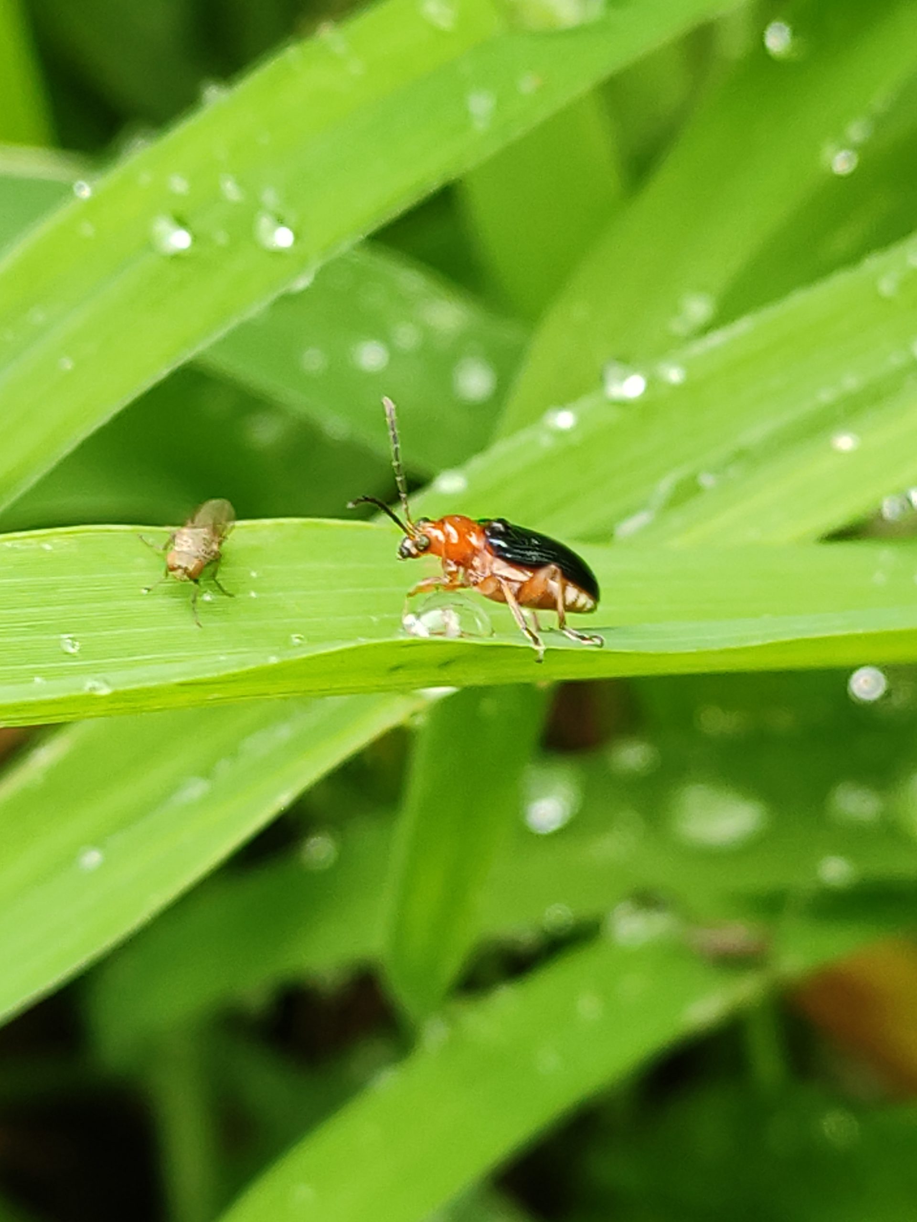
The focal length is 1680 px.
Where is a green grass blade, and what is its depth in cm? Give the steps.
Pixel: (455, 834)
Edge pixels: (409, 1015), (494, 692)
Apparent span = sqrt((494 - 409)^2 + (1015 - 692)^2) = 334 px
Real span: about 1.2 cm
Distance from the camera = focal length * real span / apparent span = 1680 * 1.2 / 334 = 6.0 cm
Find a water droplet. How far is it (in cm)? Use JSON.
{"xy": [715, 816], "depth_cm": 6.8}
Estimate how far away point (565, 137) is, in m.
0.071
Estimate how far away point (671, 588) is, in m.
0.050
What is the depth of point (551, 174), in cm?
7.1
